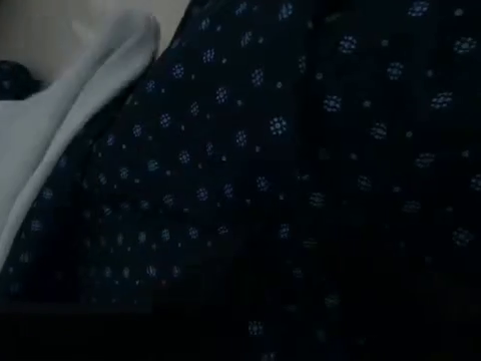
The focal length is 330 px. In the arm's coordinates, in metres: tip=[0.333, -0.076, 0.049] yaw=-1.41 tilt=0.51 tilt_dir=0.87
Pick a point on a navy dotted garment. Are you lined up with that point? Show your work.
Navy dotted garment: pixel (365, 182)
Where the gripper would land: (306, 231)
Error right in the image ≈ 0.020 m
Error up in the image ≈ 0.019 m
Image right, in the arm's axes = (cos(yaw), sin(yaw)) = (cos(-1.41), sin(-1.41)) = (0.160, -0.987)
Image up, in the arm's axes = (-sin(yaw), cos(yaw)) = (0.987, 0.160)
Move = error right × image right + error up × image up = 0.020 × (0.160, -0.987) + 0.019 × (0.987, 0.160) = (0.022, -0.017) m
Goal = tip + move = (0.333, -0.076) + (0.022, -0.017) = (0.355, -0.093) m
Length of the move = √(0.022² + (-0.017)²) = 0.028 m
Lined up (within 0.02 m)? 0.028 ≥ 0.02, so no
